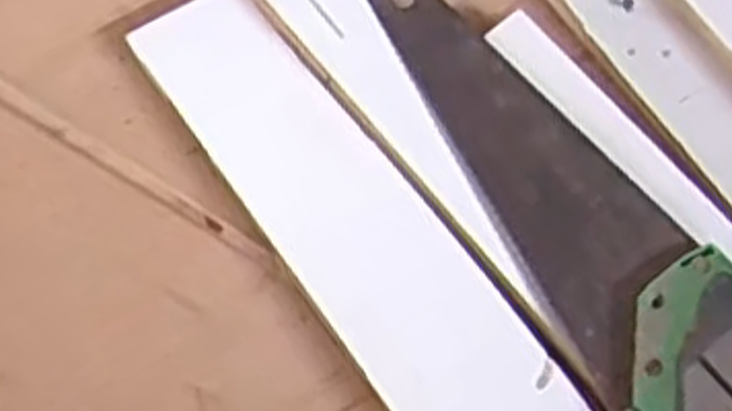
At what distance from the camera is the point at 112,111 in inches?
34.95

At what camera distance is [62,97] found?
2.935ft

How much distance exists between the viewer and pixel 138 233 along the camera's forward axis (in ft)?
2.752

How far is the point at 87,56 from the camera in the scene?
90.5 cm

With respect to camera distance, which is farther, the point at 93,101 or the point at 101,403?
the point at 93,101

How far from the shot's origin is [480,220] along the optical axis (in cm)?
80.3

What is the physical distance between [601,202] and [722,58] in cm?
14.4

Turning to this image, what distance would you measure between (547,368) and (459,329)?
0.200ft

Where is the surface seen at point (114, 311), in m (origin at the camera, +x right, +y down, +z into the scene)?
(-0.160, 0.068, 0.813)

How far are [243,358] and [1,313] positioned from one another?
6.42 inches

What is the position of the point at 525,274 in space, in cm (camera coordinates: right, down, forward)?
(10.1, 4.4, 78.2)

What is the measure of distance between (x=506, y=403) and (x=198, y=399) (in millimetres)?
190

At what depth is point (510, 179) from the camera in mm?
802

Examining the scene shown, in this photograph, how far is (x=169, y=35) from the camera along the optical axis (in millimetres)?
888

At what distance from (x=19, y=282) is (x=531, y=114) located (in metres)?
0.354

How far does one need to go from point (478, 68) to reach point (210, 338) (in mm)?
254

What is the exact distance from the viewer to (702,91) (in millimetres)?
825

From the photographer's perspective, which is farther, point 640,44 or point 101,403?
point 640,44

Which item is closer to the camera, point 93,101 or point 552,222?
point 552,222

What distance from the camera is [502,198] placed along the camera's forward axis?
0.801 metres

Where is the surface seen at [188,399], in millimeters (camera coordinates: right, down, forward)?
(-109, 120, 777)
